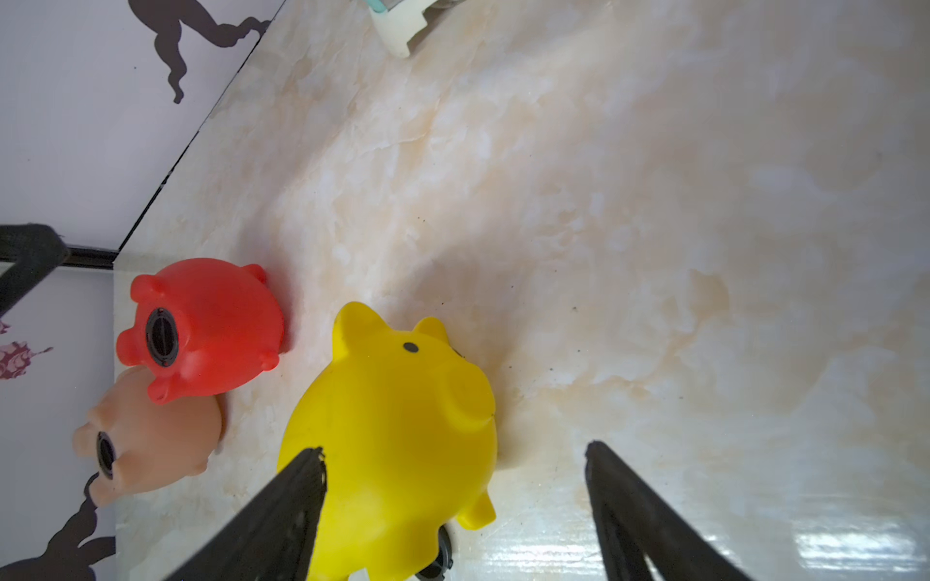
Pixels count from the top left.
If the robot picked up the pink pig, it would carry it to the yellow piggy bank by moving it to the right in the frame.
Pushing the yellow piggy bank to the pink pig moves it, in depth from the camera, farther
